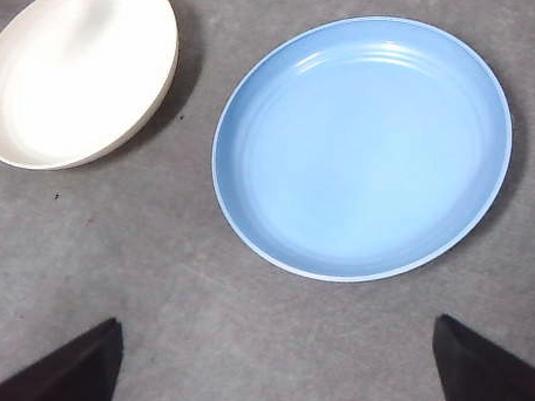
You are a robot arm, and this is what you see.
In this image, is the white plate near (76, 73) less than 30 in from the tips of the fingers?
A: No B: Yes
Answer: B
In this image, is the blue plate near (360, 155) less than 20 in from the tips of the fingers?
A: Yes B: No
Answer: A
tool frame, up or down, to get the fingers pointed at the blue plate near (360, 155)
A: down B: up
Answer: A
